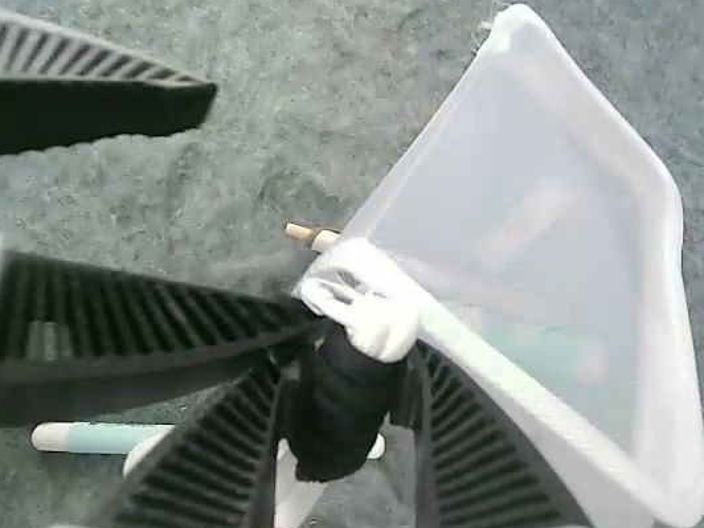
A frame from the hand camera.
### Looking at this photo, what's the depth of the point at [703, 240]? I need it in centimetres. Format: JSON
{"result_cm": 30.1}

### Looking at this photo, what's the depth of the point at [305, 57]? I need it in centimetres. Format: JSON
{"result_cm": 31.2}

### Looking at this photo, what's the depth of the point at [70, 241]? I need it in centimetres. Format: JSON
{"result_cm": 28.0}

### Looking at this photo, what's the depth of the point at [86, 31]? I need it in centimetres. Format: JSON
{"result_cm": 31.0}

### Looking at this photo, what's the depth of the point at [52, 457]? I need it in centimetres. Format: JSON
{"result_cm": 26.0}

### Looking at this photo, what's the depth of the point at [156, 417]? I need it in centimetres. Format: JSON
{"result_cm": 26.7}

